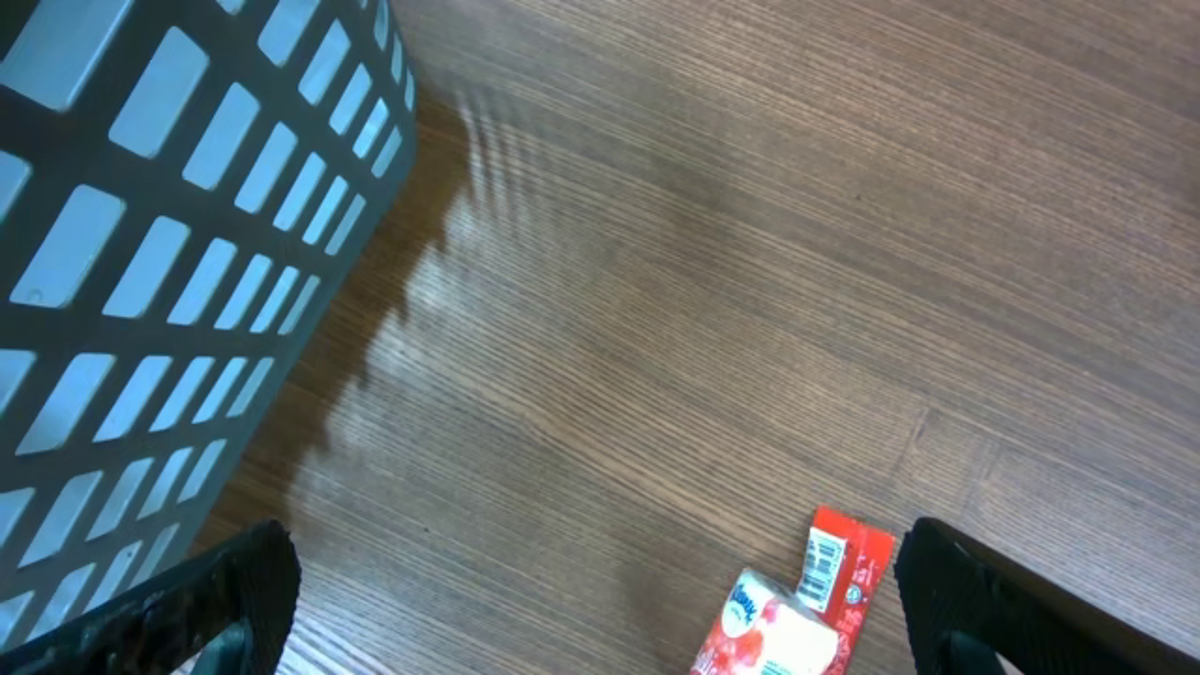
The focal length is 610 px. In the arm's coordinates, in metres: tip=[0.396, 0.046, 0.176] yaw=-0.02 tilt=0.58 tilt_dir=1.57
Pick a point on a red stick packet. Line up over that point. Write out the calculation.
Red stick packet: at (848, 555)
Where the gripper would land: (602, 463)
Error right in the picture: about 0.110 m
Error up in the picture: about -0.039 m
Picture right, in the arm's axes = (cos(yaw), sin(yaw)) = (cos(-0.02), sin(-0.02)) = (1.000, -0.020)
Picture up, in the arm's axes = (-sin(yaw), cos(yaw)) = (0.020, 1.000)
Move = error right * picture right + error up * picture up = 0.110 * (1.000, -0.020) + (-0.039) * (0.020, 1.000) = (0.109, -0.041) m
New position = tip + move = (0.396, 0.046) + (0.109, -0.041) = (0.505, 0.005) m
Length of the move = sqrt(0.109^2 + (-0.041)^2) = 0.116 m
Already lined up (within 0.02 m)? 0.116 >= 0.02, so no
